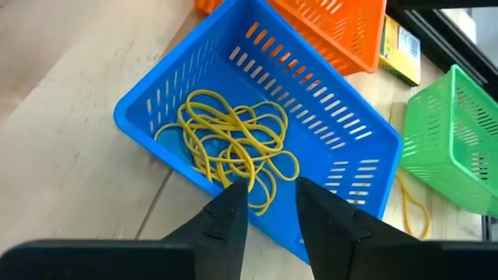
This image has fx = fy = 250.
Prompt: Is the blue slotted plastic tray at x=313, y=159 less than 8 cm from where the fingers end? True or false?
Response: False

